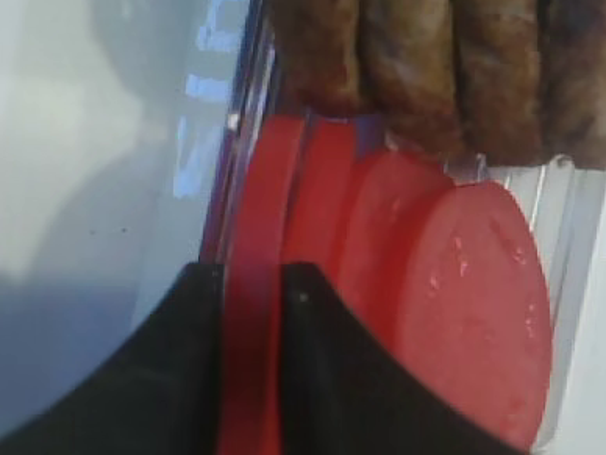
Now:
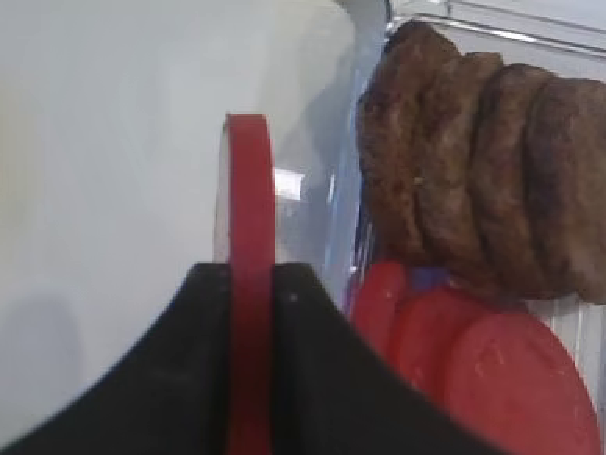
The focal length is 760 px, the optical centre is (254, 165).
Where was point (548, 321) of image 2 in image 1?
[504, 182]
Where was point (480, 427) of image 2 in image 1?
[422, 371]
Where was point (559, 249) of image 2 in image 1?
[583, 100]
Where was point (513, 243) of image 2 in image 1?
[511, 88]
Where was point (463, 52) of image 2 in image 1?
out of view
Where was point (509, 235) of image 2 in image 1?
[510, 75]
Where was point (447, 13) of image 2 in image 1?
out of view
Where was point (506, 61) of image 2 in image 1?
out of view
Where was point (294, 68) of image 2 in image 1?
out of view
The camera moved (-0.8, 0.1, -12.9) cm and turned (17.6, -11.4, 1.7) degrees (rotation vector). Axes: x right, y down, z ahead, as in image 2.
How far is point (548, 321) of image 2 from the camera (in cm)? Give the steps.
Match in image 1: (504, 182)
Lens distortion: small
With the camera's turn undone = (504, 182) rotated by (-17.6, 11.4, -1.7) degrees = (712, 428)
Parallax in x = 712 - 548 = 164 px
Pixels from centre = 712 - 254 = 458 px
Depth = (focal length · move right - pixels from centre · move ahead) / parallax = (760 · (-0.8) - 458 · (-12.9)) / 164 = (-608 - (-5908.2)) / 164 = 5300.2 / 164 = 32.3 cm
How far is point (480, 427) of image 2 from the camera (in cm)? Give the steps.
Match in image 1: (422, 371)
Lens distortion: small
With the camera's turn undone = (422, 371) rotated by (-17.6, 11.4, -1.7) degrees = (644, 674)
Parallax in y = 674 - 427 = 247 px
Pixels from centre = 674 - 165 = 509 px
Depth = (focal length · move down - pixels from centre · move ahead) / parallax = (760 · 0.1 - 509 · (-12.9)) / 247 = (76 - (-6566.1)) / 247 = 6642.1 / 247 = 26.9 cm
